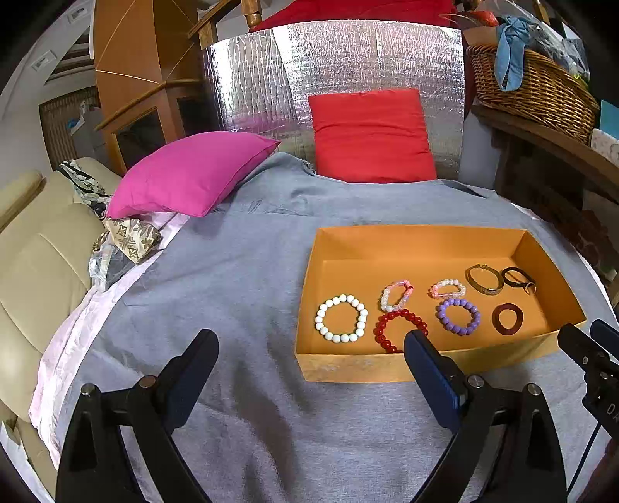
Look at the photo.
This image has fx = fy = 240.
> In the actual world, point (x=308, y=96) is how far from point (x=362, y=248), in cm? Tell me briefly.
~72.4 centimetres
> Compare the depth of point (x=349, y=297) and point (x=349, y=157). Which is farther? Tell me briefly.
Point (x=349, y=157) is more distant.
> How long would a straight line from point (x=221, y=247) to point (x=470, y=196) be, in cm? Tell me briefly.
They're about 62.7 centimetres apart.
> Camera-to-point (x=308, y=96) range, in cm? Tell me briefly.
Point (x=308, y=96) sits about 72.8 centimetres away.
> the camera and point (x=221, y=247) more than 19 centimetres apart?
yes
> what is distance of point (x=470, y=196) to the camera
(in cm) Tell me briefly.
It's 50.9 centimetres away.
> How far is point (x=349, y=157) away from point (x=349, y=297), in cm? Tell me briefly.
54.6 centimetres or so.
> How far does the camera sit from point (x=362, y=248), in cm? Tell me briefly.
34.7 centimetres.
